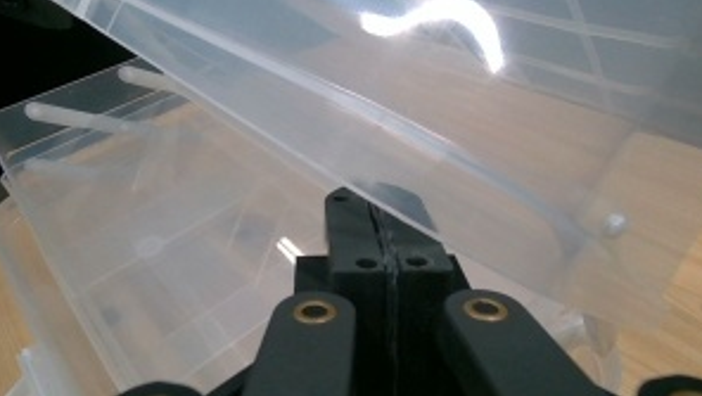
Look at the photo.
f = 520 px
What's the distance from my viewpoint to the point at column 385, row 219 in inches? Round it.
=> 4
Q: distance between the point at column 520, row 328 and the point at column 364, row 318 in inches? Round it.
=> 1
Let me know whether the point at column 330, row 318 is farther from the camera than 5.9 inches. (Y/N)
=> N
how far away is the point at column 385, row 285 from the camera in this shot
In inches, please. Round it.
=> 3
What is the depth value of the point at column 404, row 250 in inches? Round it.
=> 3
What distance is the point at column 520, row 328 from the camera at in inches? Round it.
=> 3
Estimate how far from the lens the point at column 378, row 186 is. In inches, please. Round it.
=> 4
